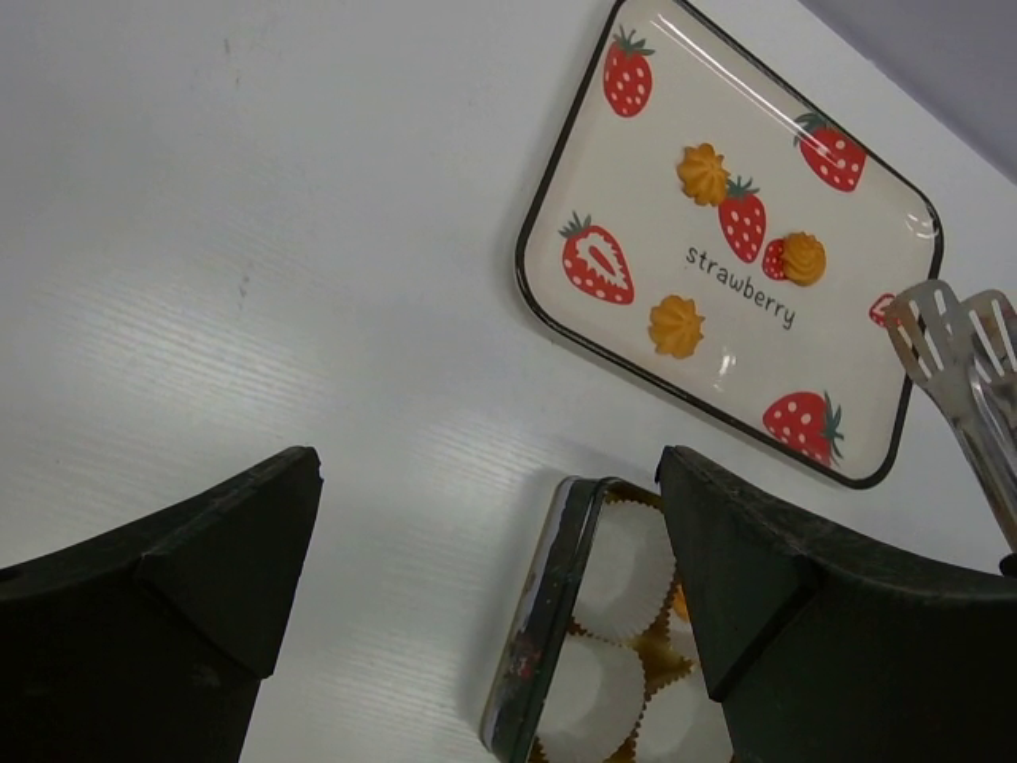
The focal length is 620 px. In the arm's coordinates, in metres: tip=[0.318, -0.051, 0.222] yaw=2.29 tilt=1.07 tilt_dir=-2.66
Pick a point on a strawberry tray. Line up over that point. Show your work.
Strawberry tray: pixel (715, 239)
Spot straight below the gripper: (352, 465)
Gap right in the image: about 0.252 m
Gap up in the image: about 0.161 m
Image right, in the arm's axes = (cos(yaw), sin(yaw)) = (cos(2.29), sin(2.29)) = (-0.659, 0.752)
Image up, in the arm's axes = (-sin(yaw), cos(yaw)) = (-0.752, -0.659)
Move = gap right * image right + gap up * image up = 0.252 * (-0.659, 0.752) + 0.161 * (-0.752, -0.659) = (-0.287, 0.083) m
Goal = tip + move = (0.318, -0.051) + (-0.287, 0.083) = (0.031, 0.032) m
Distance to move = sqrt((-0.287)^2 + 0.083^2) = 0.299 m
Lined up before moving (within 0.02 m)? 0.299 >= 0.02, so no
